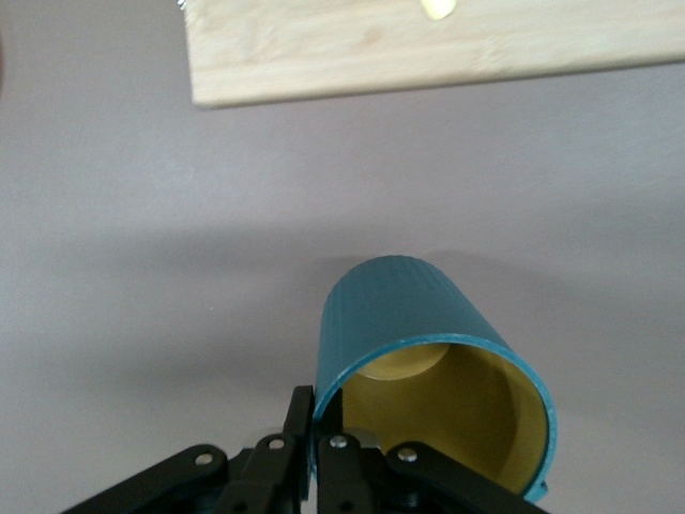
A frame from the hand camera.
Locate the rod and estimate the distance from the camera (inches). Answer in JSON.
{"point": null, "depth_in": null}
